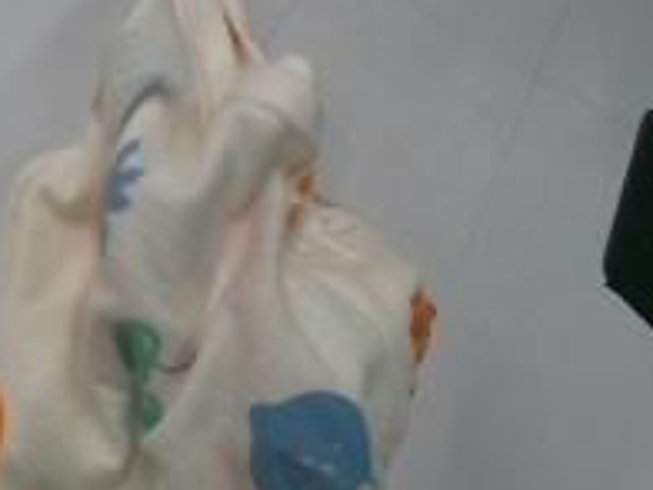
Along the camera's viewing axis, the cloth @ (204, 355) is 15.2 centimetres out.
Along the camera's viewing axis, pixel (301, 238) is 18.6 centimetres out.
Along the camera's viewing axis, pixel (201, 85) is 18.0 centimetres out.
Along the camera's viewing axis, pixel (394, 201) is 23.7 centimetres out.
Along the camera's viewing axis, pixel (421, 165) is 24.8 centimetres out.
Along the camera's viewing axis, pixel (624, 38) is 31.3 centimetres out.
